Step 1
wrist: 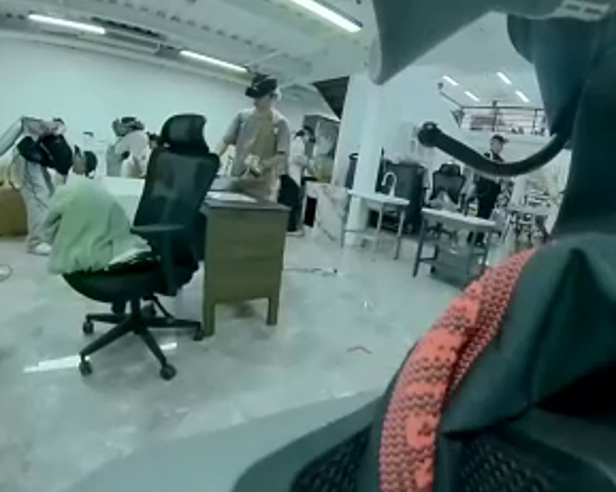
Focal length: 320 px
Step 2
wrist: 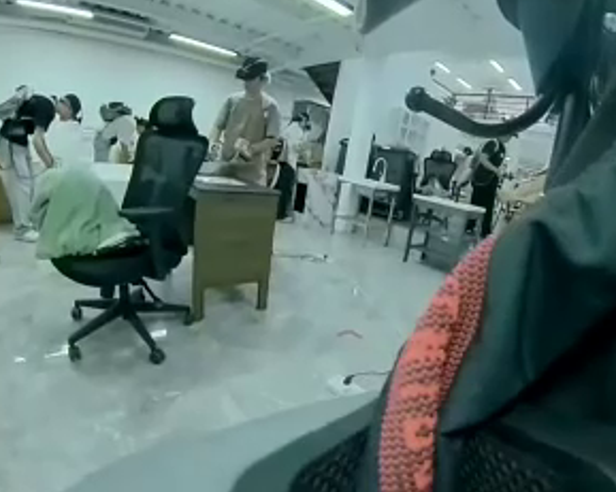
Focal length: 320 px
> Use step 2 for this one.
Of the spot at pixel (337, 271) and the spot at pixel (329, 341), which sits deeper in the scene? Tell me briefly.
The spot at pixel (337, 271) is deeper.
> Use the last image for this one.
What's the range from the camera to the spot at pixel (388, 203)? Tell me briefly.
Somewhere near 4.27 metres.
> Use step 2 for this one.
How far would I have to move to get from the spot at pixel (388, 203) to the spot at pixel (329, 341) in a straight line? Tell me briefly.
I get 2.85 metres.
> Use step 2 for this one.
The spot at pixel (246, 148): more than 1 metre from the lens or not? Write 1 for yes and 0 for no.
1
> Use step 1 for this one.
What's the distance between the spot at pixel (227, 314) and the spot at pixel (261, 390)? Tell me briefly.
I get 0.79 metres.
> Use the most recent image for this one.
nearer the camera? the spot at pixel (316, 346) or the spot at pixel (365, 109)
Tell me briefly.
The spot at pixel (316, 346) is nearer the lens.
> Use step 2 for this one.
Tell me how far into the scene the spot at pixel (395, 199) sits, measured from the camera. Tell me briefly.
Approximately 4.14 metres.
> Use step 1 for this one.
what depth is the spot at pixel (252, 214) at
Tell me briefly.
Close to 1.85 metres.
